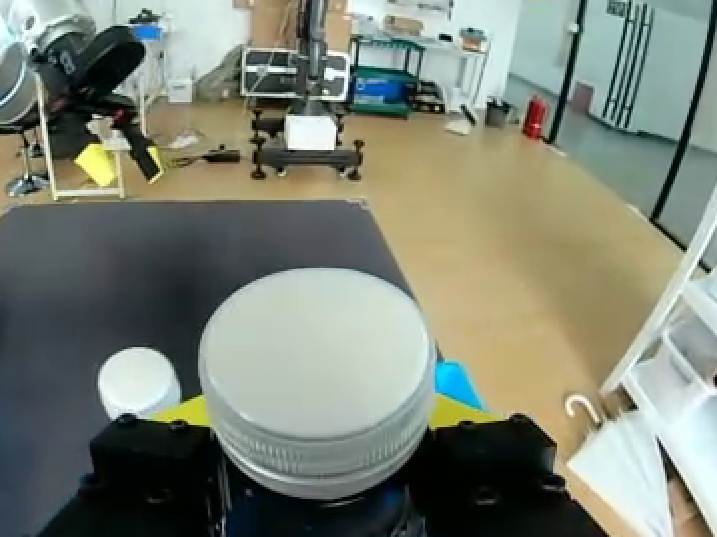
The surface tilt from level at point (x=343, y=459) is 79 deg.
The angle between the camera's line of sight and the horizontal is 36 deg.
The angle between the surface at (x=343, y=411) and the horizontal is 10 deg.
